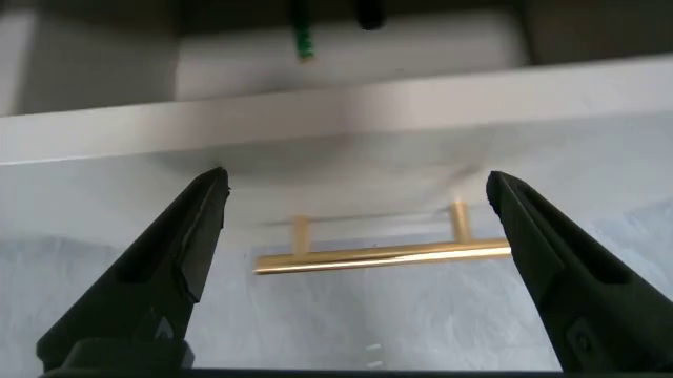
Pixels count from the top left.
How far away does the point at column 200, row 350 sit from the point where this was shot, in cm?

It's 63.0 cm away.

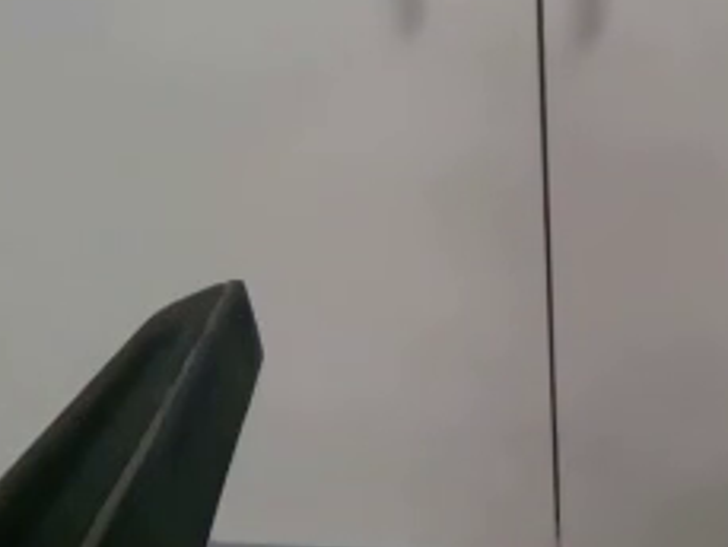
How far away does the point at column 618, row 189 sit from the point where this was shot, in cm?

It's 51.8 cm away.

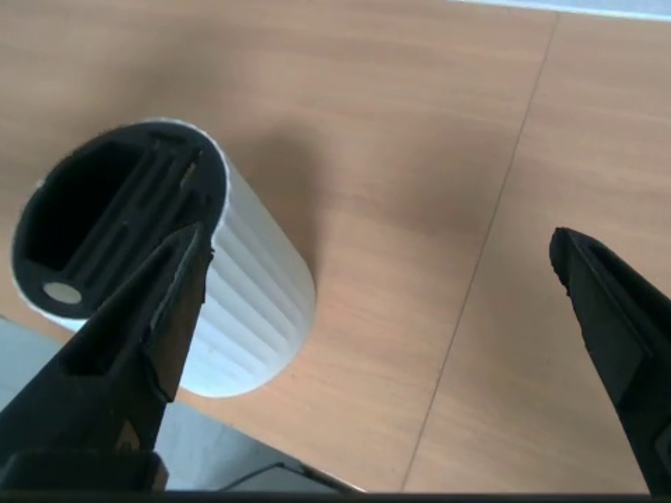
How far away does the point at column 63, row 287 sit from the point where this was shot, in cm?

It's 28.9 cm away.

